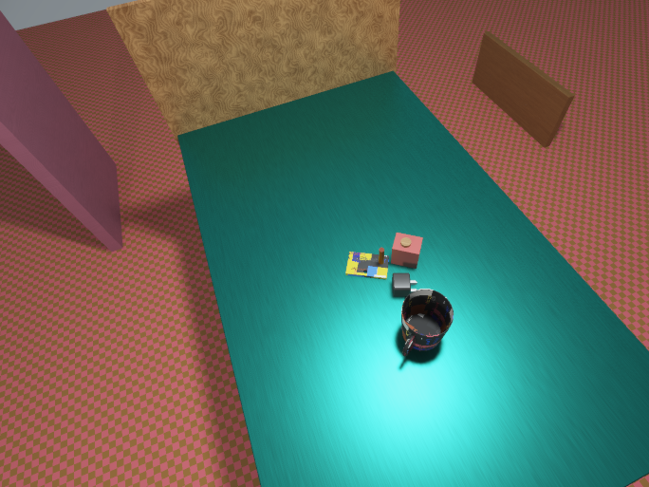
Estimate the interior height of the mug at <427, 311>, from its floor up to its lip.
around 0.103 meters
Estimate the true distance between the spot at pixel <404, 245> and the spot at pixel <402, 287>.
around 0.097 meters
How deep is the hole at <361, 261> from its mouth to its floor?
around 0.003 meters
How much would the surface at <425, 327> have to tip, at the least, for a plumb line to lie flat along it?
around 90 deg
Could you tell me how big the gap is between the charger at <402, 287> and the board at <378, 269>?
around 0.013 meters
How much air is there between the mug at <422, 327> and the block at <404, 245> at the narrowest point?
around 0.112 meters
